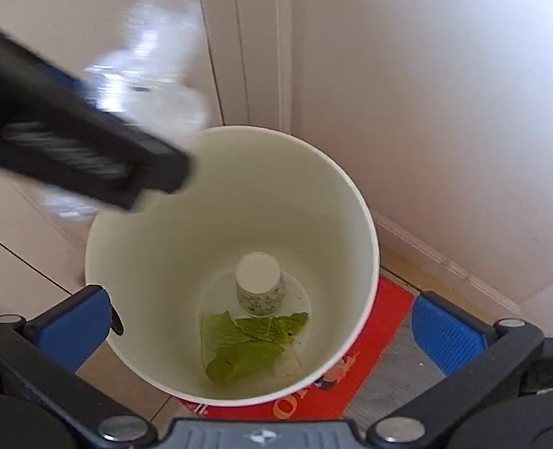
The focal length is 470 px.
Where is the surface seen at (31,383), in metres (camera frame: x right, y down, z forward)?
(-0.038, 0.026, 0.064)

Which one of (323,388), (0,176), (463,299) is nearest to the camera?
(0,176)

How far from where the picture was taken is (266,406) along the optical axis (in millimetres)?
574

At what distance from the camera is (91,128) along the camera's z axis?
0.09 m

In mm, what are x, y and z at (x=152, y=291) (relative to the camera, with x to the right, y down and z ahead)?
(-136, 75, 505)

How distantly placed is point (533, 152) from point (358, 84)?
20.1cm

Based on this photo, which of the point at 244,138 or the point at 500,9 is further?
the point at 244,138

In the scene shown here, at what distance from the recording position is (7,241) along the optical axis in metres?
0.48

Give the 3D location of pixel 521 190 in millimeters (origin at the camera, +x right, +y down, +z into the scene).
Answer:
(261, -31, 451)

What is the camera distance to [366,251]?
382mm

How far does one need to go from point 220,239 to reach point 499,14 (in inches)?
15.29

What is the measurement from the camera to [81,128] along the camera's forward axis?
9.2 centimetres

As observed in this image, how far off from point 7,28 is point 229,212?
301mm

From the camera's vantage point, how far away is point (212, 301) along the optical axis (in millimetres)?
592

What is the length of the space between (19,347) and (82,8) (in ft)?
1.36

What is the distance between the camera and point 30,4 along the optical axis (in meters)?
0.34

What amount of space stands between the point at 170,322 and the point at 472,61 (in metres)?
0.43

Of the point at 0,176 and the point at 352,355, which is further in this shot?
the point at 352,355

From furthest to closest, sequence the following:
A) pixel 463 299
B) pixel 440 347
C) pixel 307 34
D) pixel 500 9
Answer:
1. pixel 463 299
2. pixel 307 34
3. pixel 500 9
4. pixel 440 347

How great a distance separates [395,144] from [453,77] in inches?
5.91

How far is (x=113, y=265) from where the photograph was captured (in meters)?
0.41

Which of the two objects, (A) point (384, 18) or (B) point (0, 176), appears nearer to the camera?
(A) point (384, 18)

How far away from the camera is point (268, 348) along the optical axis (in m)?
0.56
